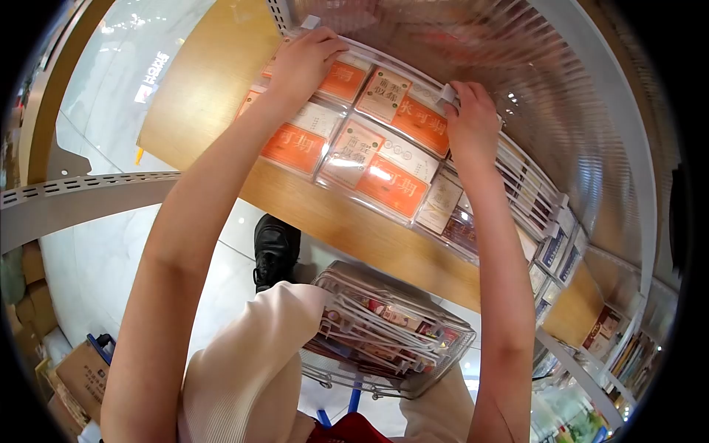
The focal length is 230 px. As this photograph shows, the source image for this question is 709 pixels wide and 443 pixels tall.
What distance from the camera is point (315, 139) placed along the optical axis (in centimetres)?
28.5

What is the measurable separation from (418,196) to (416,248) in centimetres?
14.4

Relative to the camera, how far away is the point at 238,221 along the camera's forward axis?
517 millimetres

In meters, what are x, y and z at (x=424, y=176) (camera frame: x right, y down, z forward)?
(0.115, -0.062, 0.296)

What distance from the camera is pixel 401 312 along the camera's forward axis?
418mm

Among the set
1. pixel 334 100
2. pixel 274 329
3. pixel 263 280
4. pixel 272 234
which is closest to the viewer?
pixel 274 329

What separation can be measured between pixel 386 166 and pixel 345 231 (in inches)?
6.24

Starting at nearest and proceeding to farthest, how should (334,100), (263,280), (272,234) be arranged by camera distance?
(334,100) < (263,280) < (272,234)

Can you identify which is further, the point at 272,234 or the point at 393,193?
the point at 272,234

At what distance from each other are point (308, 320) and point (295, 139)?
25.8 centimetres

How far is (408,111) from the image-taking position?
279mm

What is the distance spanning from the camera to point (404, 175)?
29.5 centimetres

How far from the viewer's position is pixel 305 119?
0.28 metres

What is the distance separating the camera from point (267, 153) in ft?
0.95

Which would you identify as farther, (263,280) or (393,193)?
(263,280)

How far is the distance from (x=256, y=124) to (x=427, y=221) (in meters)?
0.26

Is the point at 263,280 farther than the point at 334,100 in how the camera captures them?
Yes

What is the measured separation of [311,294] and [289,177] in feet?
0.66

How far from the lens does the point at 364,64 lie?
26.5 cm

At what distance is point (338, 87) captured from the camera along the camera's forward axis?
271 mm

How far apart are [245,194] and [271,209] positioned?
55 millimetres

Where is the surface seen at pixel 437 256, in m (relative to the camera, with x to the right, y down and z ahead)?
(0.188, 0.068, 0.413)

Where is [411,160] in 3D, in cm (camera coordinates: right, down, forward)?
(9.5, -8.3, 29.0)
